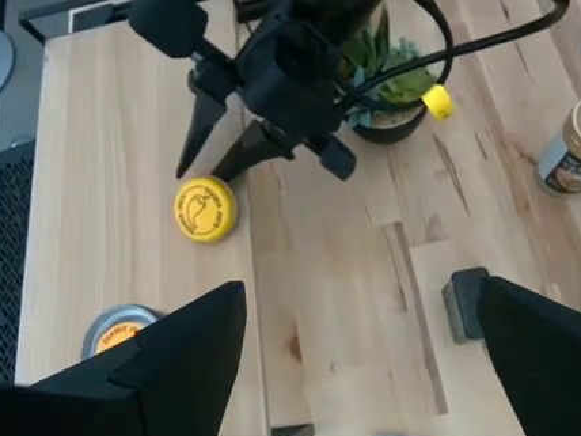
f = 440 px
Question: How much jaw opening does the yellow lid at (x=205, y=207) require? Report lengths in millimeters.
Answer: Around 50 mm, I'd say.

